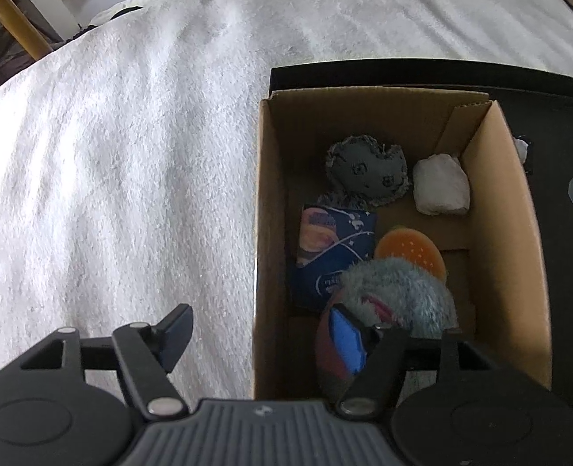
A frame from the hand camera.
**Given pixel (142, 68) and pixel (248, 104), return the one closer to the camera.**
pixel (248, 104)

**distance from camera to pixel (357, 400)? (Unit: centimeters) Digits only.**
6.3

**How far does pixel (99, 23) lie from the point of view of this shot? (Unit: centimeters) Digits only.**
116.8

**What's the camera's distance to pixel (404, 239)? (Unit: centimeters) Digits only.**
19.9

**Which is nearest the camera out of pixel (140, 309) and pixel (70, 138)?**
pixel (140, 309)

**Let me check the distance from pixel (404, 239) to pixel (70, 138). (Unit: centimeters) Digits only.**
40.1

